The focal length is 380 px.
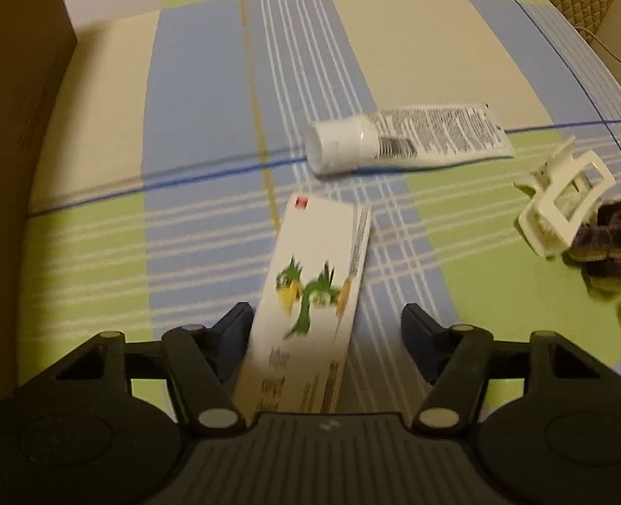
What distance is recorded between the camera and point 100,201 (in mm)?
181

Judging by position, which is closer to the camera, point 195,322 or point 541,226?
point 195,322

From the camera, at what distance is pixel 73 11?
238 millimetres

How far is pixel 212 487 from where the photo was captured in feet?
0.154

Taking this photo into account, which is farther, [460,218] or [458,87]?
[458,87]

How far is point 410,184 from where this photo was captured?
0.199 m

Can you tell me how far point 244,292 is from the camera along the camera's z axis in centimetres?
17.1

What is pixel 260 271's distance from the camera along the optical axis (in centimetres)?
17.5

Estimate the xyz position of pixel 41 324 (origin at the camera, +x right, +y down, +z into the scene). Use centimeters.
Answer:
(-13.7, 4.0, 15.5)

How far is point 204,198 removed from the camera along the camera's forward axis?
18.7 centimetres

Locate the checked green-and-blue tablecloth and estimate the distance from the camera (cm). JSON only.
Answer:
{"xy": [248, 64], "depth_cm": 22.2}

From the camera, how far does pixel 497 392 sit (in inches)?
6.14

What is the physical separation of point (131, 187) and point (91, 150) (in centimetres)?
4.3

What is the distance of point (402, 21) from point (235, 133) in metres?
0.171

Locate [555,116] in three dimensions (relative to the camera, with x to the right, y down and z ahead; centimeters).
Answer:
(18.9, -10.2, 23.3)

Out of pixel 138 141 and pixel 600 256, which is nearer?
pixel 600 256

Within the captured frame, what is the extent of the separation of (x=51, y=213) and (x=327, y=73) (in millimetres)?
190

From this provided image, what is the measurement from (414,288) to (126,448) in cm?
15.0
